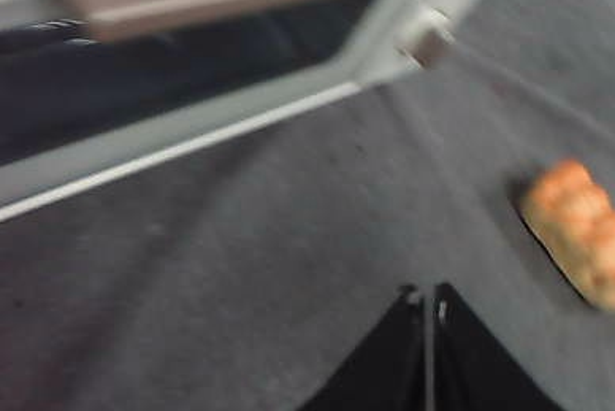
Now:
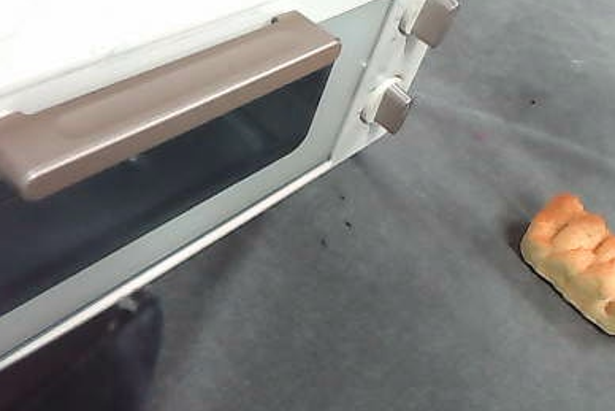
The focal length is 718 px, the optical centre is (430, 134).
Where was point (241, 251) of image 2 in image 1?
[253, 151]
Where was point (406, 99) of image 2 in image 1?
[446, 36]
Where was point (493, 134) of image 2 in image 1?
[514, 92]
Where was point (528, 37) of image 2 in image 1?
[564, 5]
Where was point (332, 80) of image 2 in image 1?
[376, 1]
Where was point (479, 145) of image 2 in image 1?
[498, 100]
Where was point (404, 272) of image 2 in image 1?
[406, 205]
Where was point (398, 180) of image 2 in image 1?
[415, 116]
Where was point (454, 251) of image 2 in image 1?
[456, 196]
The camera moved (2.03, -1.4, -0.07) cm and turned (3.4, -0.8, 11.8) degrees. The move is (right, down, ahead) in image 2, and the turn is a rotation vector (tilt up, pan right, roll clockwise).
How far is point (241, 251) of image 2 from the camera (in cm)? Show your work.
Match in image 1: (253, 151)
Lens distortion: small
With the camera's turn undone = (253, 151) rotated by (-3.4, 0.8, -11.8) degrees = (274, 228)
Parallax in x = 274 - 241 = 33 px
Pixels from centre = 274 - 430 = -156 px
Depth = (focal length × move right - pixels from centre × move ahead) / parallax = (718 × 2.03 - (-156) × (-0.07)) / 33 = (1457.54 - 10.92) / 33 = 1446.62 / 33 = 43.8 cm
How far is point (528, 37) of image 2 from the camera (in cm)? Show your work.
Match in image 1: (564, 5)
Lens distortion: small
With the camera's turn undone = (564, 5) rotated by (-3.4, 0.8, -11.8) degrees = (548, 23)
Parallax in x = 548 - 528 = 20 px
Pixels from centre = 548 - 430 = 118 px
Depth = (focal length × move right - pixels from centre × move ahead) / parallax = (718 × 2.03 - 118 × (-0.07)) / 20 = (1457.54 - (-8.26)) / 20 = 1465.8 / 20 = 73.3 cm
